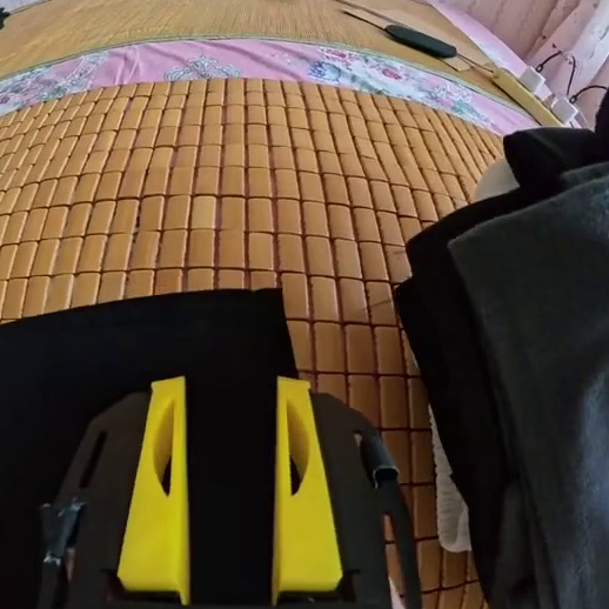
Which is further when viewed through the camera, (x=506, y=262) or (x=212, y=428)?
(x=212, y=428)

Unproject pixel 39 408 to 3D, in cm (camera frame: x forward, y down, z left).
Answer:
(17.8, 6.7, 19.1)

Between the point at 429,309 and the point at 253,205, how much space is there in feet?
0.647

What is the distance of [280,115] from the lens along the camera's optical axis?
0.387 metres

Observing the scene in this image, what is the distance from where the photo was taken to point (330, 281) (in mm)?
287

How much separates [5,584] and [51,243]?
0.999 ft

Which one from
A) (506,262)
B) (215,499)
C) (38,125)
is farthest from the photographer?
(38,125)

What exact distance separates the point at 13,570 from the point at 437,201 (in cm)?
52.4

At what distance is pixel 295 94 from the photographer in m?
0.417

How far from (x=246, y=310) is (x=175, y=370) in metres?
0.070

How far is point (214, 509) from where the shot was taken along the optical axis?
0.589ft

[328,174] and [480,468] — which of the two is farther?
[328,174]

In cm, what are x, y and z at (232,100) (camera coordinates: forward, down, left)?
(39.2, -27.0, 7.9)

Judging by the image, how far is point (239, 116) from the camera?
375mm

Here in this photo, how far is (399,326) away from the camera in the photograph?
280mm

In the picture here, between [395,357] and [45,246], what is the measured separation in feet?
1.094

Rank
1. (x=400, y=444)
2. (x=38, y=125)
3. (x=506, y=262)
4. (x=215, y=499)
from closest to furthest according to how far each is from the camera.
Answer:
1. (x=506, y=262)
2. (x=215, y=499)
3. (x=400, y=444)
4. (x=38, y=125)

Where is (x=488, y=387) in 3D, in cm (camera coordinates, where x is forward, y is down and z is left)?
(14.4, 3.4, -8.9)

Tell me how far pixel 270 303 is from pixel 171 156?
20.8 centimetres

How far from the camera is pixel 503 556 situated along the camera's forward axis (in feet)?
0.398

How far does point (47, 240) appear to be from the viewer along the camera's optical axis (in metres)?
0.255

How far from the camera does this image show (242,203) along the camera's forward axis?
30.8 centimetres

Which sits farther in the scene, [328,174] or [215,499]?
[328,174]
